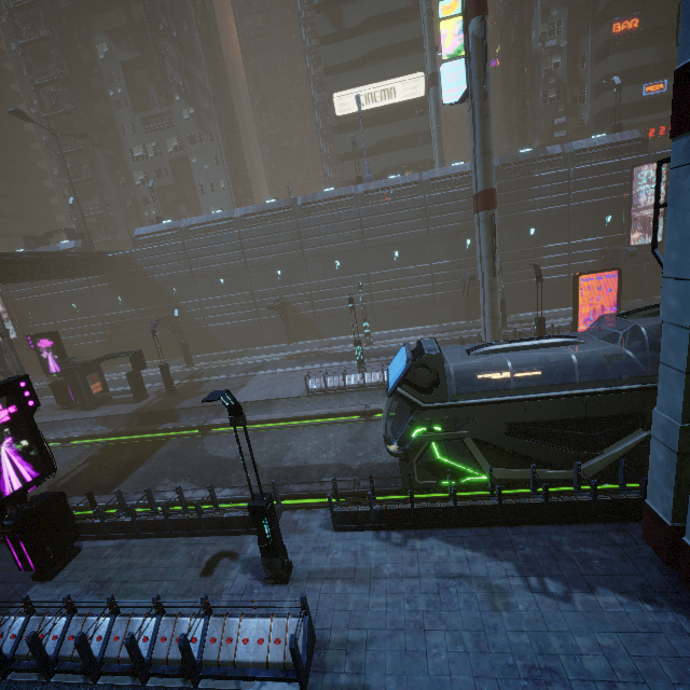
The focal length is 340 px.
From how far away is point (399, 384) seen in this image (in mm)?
10531

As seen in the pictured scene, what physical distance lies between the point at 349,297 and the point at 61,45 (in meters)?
53.8

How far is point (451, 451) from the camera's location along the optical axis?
11.3 m

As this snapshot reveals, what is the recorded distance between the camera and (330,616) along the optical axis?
319 inches

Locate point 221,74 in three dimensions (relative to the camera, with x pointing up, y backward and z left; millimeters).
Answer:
(38554, -49250, 17622)

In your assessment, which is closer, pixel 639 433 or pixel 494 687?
pixel 494 687

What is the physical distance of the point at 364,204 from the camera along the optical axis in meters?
32.2

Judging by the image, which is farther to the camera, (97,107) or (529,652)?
(97,107)

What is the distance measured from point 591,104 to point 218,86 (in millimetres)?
47342

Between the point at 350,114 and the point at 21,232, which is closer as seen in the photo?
the point at 350,114

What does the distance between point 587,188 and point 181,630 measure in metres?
38.0

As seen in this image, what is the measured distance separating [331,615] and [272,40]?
83.3 meters

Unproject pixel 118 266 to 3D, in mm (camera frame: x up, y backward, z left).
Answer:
(8248, -36406, 23948)

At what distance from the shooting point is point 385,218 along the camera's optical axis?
31875 mm

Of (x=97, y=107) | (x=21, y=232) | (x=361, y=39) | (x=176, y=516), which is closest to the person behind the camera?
(x=176, y=516)

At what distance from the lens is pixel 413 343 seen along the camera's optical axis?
28.9m

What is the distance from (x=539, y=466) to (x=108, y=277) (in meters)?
42.3

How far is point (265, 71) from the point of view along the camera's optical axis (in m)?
64.9

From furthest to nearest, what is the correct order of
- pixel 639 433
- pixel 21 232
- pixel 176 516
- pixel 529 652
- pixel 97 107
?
pixel 21 232, pixel 97 107, pixel 176 516, pixel 639 433, pixel 529 652

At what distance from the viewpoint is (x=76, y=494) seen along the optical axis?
1691 cm

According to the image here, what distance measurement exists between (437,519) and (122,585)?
923 centimetres

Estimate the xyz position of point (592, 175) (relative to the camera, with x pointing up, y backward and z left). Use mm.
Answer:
(14289, -29031, -20821)

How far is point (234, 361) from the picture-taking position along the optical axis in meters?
32.6
